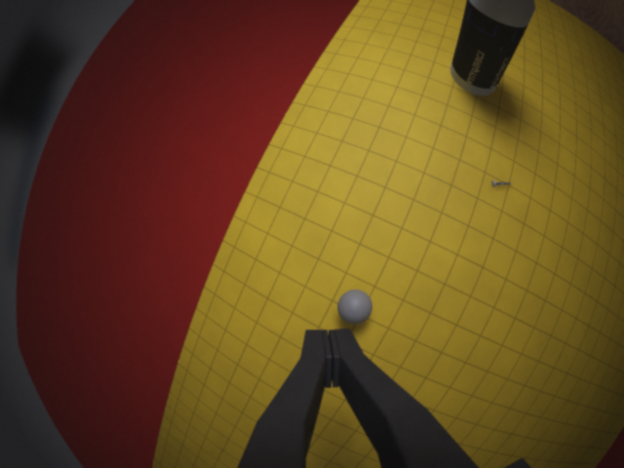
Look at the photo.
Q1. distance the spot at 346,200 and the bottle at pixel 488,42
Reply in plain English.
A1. The distance from the spot at 346,200 to the bottle at pixel 488,42 is 9.1 inches.

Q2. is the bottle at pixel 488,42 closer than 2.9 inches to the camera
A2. nope

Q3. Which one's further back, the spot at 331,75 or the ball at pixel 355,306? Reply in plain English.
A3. Of the pair the spot at 331,75 and the ball at pixel 355,306, the one farther out is the spot at 331,75.

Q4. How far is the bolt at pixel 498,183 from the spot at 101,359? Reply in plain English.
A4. The vector from the bolt at pixel 498,183 to the spot at 101,359 has a length of 84.4 inches.

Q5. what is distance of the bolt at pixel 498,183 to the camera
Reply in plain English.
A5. The camera is separated from the bolt at pixel 498,183 by 8.7 inches.

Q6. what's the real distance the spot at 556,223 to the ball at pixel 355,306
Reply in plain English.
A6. Between the spot at 556,223 and the ball at pixel 355,306, the distance is 10.1 inches.

